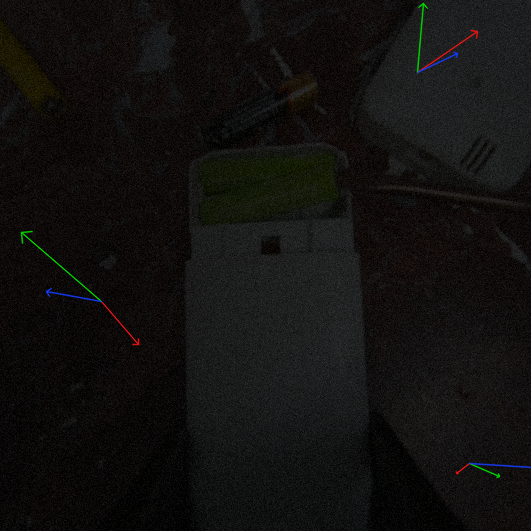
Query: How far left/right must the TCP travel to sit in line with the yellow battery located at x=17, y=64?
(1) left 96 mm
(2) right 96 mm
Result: (1)
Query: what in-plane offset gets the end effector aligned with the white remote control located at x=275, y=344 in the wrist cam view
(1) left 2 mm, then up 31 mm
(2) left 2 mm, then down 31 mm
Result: (1)
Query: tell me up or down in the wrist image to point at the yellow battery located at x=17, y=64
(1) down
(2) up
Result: (2)
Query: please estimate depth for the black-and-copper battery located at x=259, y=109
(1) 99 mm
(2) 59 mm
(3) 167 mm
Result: (1)
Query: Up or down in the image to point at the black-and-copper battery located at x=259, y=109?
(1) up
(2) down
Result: (1)
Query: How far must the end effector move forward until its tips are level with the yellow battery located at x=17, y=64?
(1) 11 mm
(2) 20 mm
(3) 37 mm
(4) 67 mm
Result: (4)
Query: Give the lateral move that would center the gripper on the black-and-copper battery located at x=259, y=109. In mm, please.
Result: Left 7 mm
